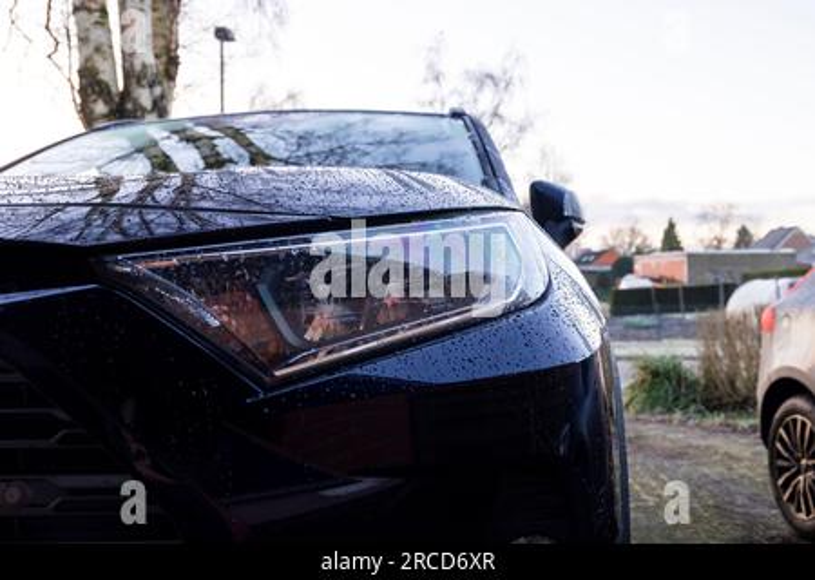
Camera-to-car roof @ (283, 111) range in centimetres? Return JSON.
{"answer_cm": 394}

